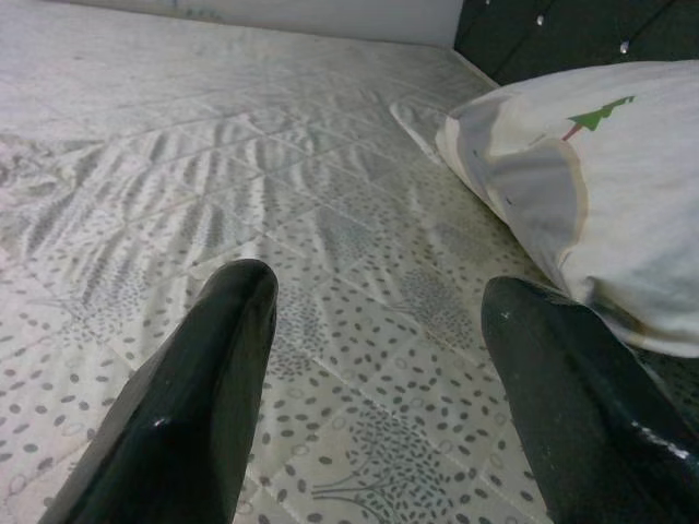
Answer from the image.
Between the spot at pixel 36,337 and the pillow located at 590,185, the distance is 497 mm.
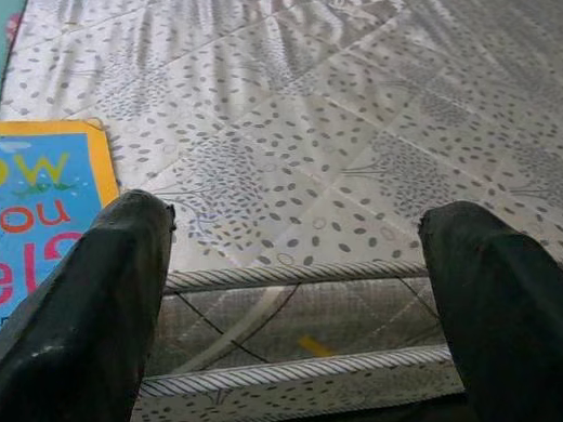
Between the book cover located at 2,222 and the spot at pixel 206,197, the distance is 125 mm.
